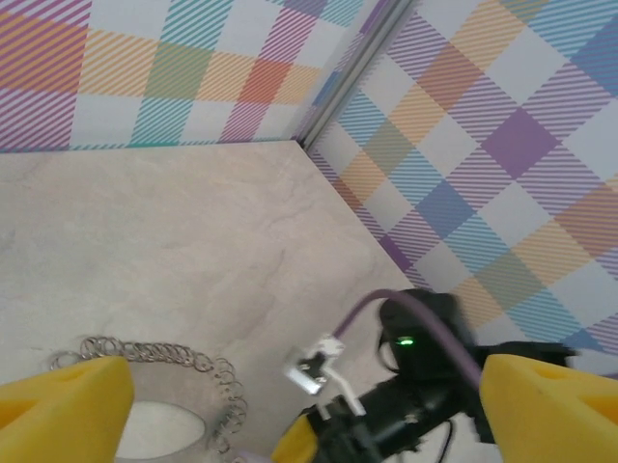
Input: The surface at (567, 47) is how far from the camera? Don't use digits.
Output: Fifty-eight centimetres
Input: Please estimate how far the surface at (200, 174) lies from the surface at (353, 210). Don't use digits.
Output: Thirty-nine centimetres
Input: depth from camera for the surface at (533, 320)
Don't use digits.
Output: Sixty-nine centimetres
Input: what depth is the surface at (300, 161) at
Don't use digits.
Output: Eighty-two centimetres
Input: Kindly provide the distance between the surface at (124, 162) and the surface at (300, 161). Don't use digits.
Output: Thirty-seven centimetres
